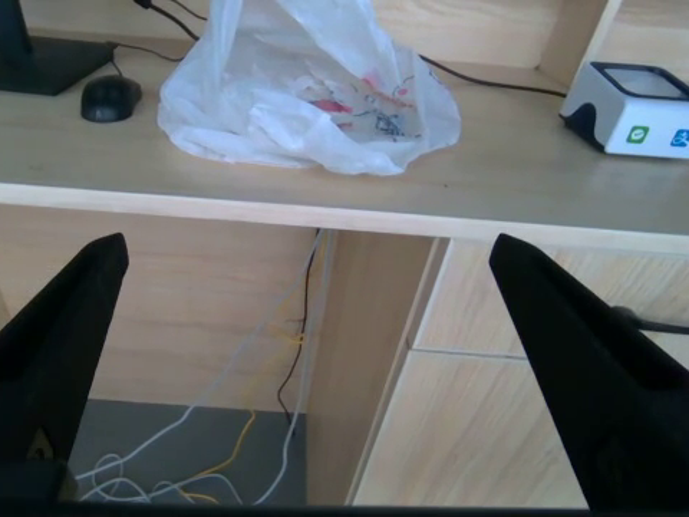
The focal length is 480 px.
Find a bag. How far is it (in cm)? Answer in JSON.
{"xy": [307, 86], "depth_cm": 58.1}
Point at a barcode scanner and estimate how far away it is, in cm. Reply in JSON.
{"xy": [645, 117], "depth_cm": 47.4}
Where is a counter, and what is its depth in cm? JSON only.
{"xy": [293, 198], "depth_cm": 37.2}
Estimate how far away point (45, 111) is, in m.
0.49
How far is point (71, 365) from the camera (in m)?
0.09
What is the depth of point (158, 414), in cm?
128.4
